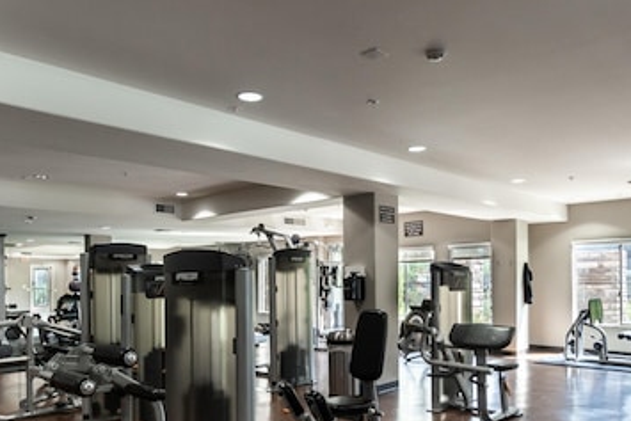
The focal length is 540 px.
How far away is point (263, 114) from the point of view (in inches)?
178

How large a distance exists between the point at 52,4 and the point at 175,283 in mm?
1500

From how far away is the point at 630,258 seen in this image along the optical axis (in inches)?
360

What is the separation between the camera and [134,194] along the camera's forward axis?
27.9 feet

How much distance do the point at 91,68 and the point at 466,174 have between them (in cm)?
493

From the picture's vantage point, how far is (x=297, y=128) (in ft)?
16.3

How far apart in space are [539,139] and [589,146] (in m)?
0.66

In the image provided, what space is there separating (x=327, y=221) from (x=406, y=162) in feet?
16.8

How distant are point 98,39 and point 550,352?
8.90 m

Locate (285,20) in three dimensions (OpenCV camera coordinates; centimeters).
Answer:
(-15, -97, 297)

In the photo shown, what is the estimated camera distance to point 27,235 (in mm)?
11558

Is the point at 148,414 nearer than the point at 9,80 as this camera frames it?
No

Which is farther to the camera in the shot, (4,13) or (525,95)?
(525,95)

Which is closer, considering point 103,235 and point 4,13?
point 4,13

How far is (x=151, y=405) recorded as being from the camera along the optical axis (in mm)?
4678

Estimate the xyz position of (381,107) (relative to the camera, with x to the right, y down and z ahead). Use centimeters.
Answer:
(52, -78, 435)

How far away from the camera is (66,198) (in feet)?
25.7

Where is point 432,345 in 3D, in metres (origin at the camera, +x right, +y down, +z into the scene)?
(1.18, 1.37, 5.33)

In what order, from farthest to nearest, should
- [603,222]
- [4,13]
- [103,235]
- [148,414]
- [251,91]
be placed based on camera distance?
1. [103,235]
2. [603,222]
3. [148,414]
4. [251,91]
5. [4,13]

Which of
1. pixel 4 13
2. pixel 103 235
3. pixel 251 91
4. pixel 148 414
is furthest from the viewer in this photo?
pixel 103 235

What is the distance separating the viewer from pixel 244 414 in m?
2.51

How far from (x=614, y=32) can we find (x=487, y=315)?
746 cm

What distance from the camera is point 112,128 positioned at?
150 inches
